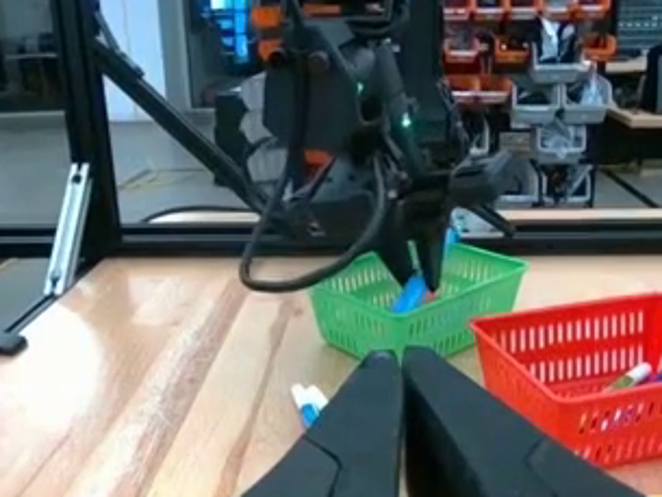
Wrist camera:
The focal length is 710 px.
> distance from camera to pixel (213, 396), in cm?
About 49.0 cm.
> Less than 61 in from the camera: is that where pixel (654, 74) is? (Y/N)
N
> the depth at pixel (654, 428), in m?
0.379 m from the camera.
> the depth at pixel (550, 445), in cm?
Somewhere near 7.1 cm.
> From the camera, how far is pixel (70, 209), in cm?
Looks like 72.8 cm.
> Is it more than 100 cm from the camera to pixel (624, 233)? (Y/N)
N
